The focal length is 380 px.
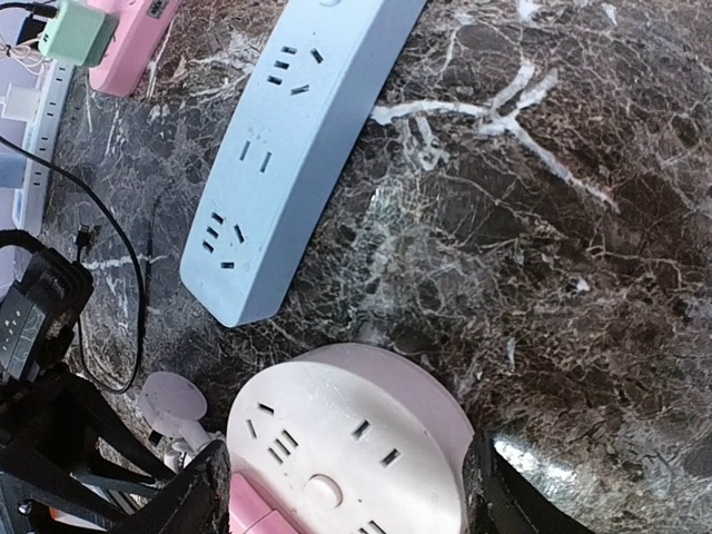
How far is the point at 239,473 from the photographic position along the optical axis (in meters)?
0.142

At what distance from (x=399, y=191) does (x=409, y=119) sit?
2.7 cm

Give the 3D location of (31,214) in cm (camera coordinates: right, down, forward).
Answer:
(-37.9, -6.4, 34.9)

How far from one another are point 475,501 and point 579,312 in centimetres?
6.4

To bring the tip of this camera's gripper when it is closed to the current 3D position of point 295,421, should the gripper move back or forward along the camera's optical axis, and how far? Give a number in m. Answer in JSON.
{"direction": "forward", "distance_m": 0.031}

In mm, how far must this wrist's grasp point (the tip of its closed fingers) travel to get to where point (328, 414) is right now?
25

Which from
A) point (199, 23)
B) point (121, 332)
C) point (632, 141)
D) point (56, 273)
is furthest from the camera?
point (121, 332)

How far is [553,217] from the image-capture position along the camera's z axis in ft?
0.350

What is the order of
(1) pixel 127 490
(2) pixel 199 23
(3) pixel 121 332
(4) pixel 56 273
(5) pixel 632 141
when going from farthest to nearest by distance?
1. (3) pixel 121 332
2. (2) pixel 199 23
3. (1) pixel 127 490
4. (4) pixel 56 273
5. (5) pixel 632 141

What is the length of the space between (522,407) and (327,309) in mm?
82

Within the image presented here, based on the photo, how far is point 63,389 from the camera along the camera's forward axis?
15.4 centimetres

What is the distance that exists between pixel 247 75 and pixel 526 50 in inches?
5.18

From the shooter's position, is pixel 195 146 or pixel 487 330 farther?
pixel 195 146

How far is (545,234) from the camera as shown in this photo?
10.8 cm

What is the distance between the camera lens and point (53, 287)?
0.112 m

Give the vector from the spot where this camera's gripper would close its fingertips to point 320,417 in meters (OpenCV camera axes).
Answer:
(-0.009, -0.003, 0.025)

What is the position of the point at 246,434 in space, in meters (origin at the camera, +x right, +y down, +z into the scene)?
(-0.040, 0.066, 0.138)

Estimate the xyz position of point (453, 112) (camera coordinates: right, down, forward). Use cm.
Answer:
(3.7, -5.4, 12.2)

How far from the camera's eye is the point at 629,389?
0.308 ft

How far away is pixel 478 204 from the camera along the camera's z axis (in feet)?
0.391

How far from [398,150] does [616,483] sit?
0.470 ft

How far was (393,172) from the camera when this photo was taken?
0.442 ft

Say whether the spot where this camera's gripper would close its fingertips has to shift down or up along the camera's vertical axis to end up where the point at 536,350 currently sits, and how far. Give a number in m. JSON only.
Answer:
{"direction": "up", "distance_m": 0.025}

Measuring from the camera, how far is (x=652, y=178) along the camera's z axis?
0.089 metres

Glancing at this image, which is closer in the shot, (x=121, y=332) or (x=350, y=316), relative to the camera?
(x=350, y=316)

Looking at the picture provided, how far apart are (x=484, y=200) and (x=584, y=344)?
0.057 metres
